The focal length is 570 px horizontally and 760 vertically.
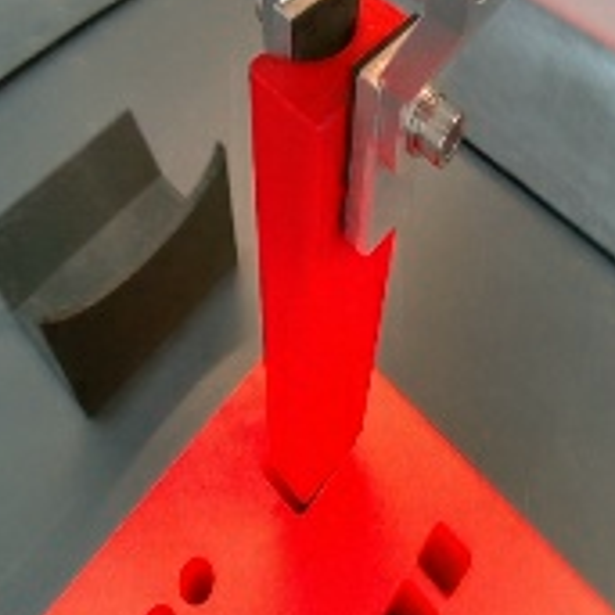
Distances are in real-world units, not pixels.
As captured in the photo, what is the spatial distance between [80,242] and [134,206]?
0.128 feet

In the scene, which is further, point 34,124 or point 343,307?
point 34,124

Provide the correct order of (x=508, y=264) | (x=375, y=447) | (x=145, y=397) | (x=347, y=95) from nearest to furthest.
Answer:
(x=347, y=95) < (x=375, y=447) < (x=145, y=397) < (x=508, y=264)

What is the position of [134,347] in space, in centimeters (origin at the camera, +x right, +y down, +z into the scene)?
(-9.9, 1.7, 32.4)

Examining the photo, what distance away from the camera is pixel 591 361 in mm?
340

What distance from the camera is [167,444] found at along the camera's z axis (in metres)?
0.314

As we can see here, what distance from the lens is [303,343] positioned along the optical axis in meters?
0.173

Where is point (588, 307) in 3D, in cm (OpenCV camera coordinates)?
(17.8, 0.0, 35.7)

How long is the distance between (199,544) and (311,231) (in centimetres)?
14.2

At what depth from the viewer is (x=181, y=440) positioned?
315mm

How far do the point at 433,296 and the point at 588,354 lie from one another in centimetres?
9.6

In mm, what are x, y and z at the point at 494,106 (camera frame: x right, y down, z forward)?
(134, -108, 402)

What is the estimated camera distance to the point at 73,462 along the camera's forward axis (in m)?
0.308

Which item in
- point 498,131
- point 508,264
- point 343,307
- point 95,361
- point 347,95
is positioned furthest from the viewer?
point 498,131

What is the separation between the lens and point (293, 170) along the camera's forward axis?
0.134 meters

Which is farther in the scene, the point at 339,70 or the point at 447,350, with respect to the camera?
the point at 447,350

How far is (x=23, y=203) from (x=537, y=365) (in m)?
0.319

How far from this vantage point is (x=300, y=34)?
0.409 feet

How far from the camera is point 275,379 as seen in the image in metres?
0.199

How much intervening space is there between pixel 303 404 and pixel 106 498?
0.158 m

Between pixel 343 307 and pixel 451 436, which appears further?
pixel 451 436

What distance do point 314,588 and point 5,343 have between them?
225 mm

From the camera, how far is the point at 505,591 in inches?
9.24
